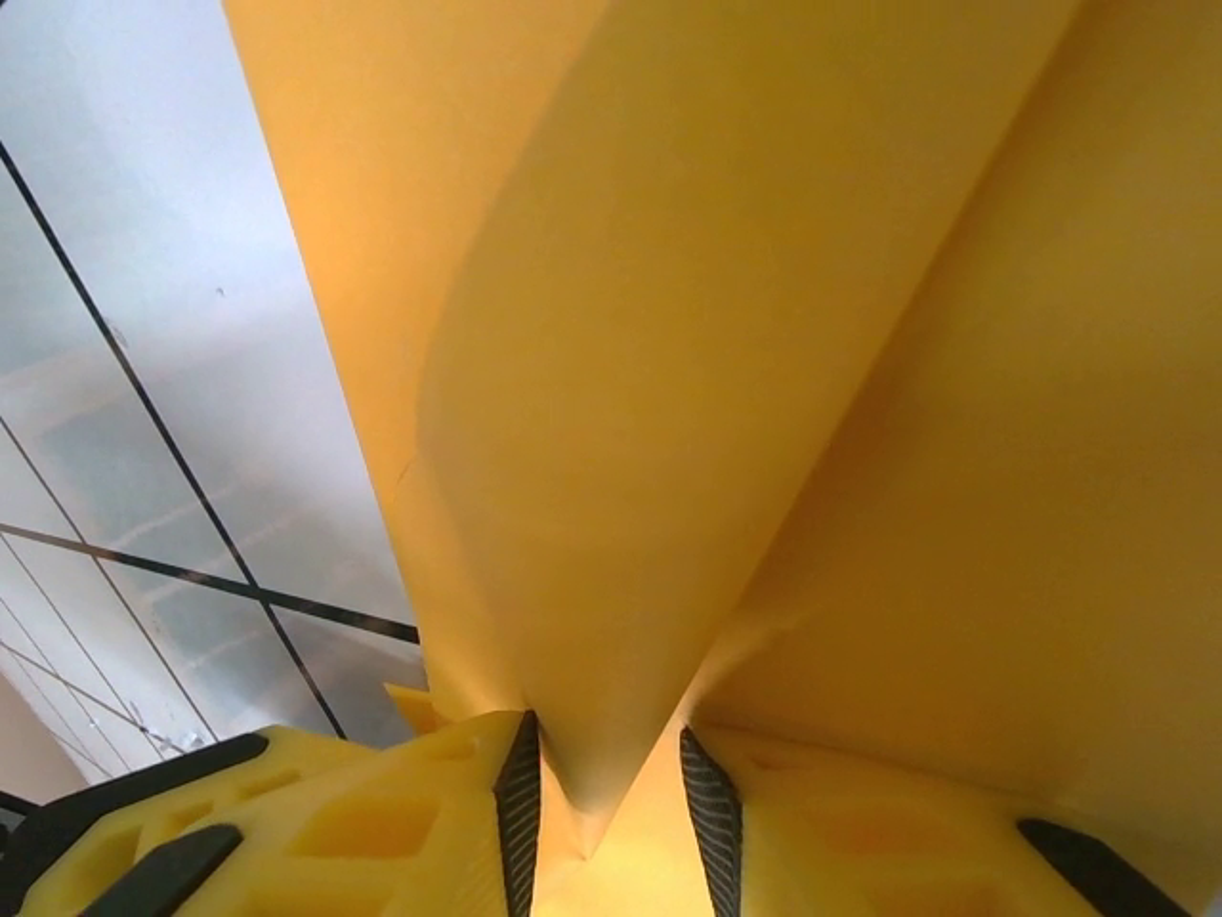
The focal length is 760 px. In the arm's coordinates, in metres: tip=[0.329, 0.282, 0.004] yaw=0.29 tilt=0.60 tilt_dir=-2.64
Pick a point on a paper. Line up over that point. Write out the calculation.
Paper: at (726, 344)
Going straight down, the gripper lands at: (629, 742)
Gap right in the picture ≈ 0.009 m
Gap up in the picture ≈ 0.055 m
Picture right, in the arm's axes = (cos(yaw), sin(yaw)) = (cos(0.29), sin(0.29)) = (0.958, 0.286)
Picture up, in the arm's axes = (-sin(yaw), cos(yaw)) = (-0.286, 0.958)
Move = gap right × picture right + gap up × picture up = 0.009 × (0.958, 0.286) + 0.055 × (-0.286, 0.958) = (-0.007, 0.055) m
New position = tip + move = (0.329, 0.282) + (-0.007, 0.055) = (0.322, 0.337) m
Distance to move = √((-0.007)² + 0.055²) = 0.055 m
Lined up to begin with (within 0.02 m)? 0.055 ≥ 0.02, so no
